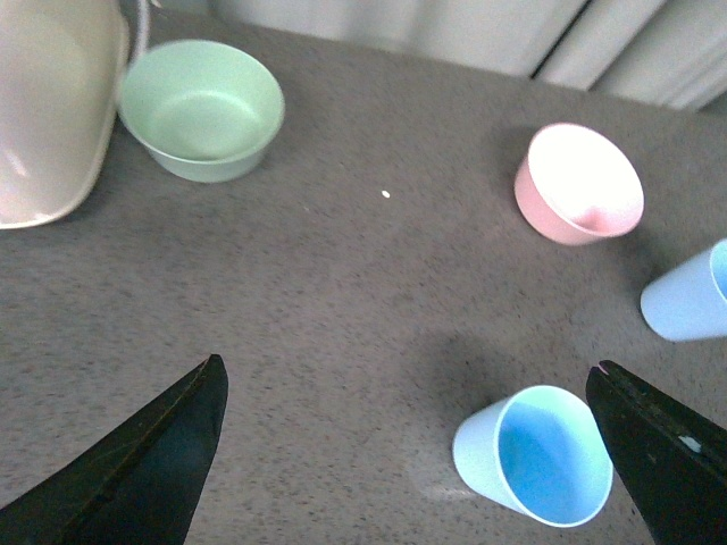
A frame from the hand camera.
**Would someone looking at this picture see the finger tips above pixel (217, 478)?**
yes

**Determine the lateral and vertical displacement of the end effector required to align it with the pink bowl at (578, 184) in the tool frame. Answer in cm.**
right by 20.4 cm; down by 7.2 cm

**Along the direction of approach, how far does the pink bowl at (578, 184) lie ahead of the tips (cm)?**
35.4 cm

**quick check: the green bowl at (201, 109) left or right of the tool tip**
left

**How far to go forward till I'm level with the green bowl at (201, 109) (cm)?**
32.7 cm

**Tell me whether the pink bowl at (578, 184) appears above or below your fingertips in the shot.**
above

